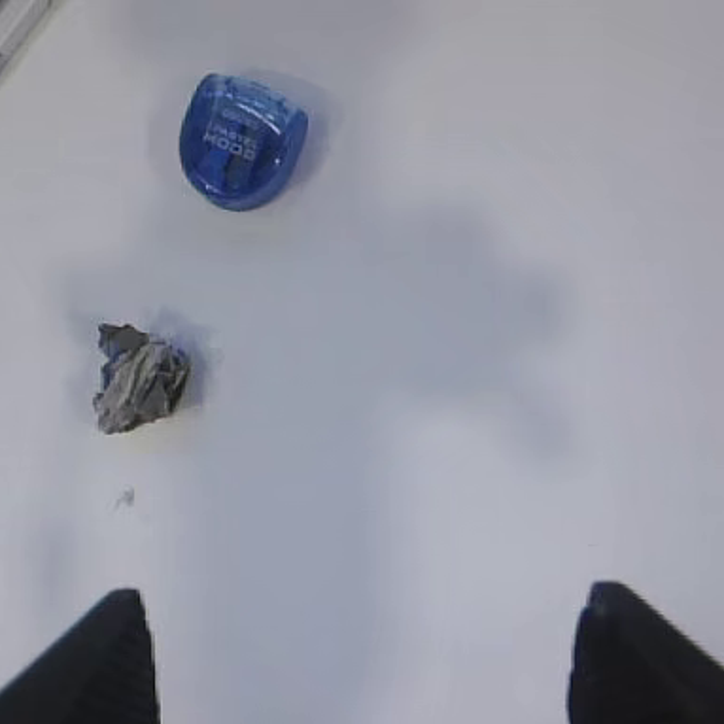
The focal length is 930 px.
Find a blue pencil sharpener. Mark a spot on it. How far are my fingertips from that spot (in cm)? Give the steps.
Where the fingertips would meet: at (355, 613), depth ~ 12.1 cm
Blue pencil sharpener: at (241, 133), depth ~ 29.6 cm
Ahead = object depth - fingertip depth = 29.6 - 12.1 = 17.5 cm
Right of the fingertips ~ -3.8 cm
Down from the fingertips ~ -11.6 cm
Distance = sqrt(ahead**2 + right**2 + down**2) = sqrt(17.5**2 + (-3.8)**2 + (-11.6)**2) = 21.3 cm
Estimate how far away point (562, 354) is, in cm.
30.5
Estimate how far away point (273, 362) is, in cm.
31.5
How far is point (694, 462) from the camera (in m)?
0.30
